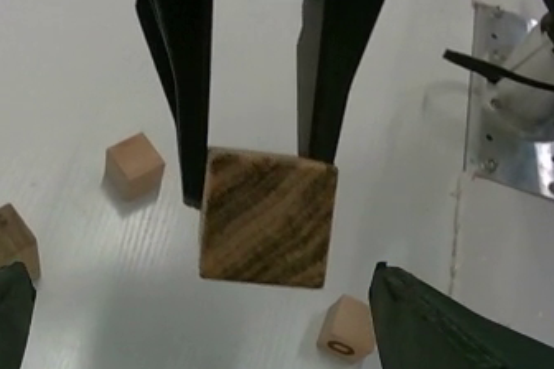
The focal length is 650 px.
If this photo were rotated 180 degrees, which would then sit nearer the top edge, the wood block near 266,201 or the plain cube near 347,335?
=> The plain cube.
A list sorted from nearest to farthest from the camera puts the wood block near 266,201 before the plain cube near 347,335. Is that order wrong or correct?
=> Correct.
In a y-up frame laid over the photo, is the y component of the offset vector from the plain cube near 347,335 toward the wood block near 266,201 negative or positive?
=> Positive.
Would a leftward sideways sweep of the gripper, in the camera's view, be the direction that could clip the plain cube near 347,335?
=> No.
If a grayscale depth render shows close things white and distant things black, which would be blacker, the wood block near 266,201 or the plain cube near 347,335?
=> The plain cube.
